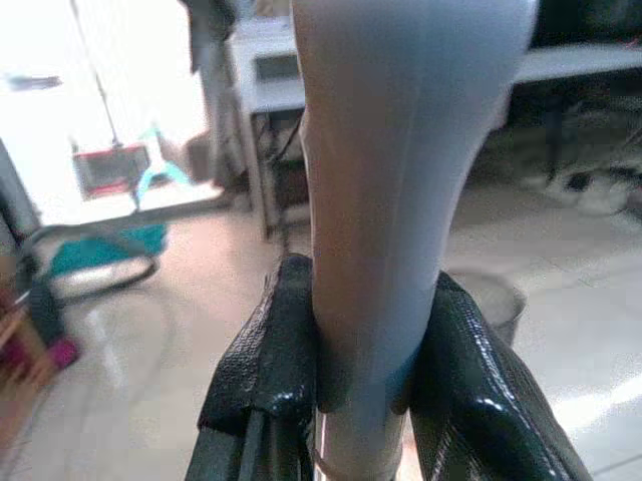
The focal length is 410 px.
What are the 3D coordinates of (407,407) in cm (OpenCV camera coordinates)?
(1.6, 3.2, 7.8)

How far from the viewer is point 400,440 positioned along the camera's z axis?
0.088 metres

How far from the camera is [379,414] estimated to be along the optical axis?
0.246ft

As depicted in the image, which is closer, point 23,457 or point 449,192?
point 449,192

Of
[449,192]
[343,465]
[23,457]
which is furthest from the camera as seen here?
[23,457]

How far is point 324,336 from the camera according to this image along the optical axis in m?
0.067

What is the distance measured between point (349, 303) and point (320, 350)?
14mm

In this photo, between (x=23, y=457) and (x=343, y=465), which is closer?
(x=343, y=465)

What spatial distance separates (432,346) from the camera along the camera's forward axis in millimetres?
67

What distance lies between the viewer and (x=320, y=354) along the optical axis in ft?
0.230

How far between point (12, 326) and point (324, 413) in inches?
45.00

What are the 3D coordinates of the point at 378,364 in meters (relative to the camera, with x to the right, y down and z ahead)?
(0.009, 0.020, 0.066)

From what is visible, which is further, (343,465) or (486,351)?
(343,465)

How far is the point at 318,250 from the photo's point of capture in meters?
0.060

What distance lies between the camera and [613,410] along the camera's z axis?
866mm

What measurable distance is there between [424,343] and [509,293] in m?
0.921

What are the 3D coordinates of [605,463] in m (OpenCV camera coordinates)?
(0.540, 0.429, 0.788)

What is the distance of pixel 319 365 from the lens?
72mm

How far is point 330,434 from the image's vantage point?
0.082 m

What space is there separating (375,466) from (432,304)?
0.042 m

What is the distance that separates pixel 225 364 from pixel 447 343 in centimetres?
3.5

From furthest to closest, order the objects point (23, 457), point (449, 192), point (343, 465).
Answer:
1. point (23, 457)
2. point (343, 465)
3. point (449, 192)

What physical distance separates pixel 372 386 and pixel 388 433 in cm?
1.8
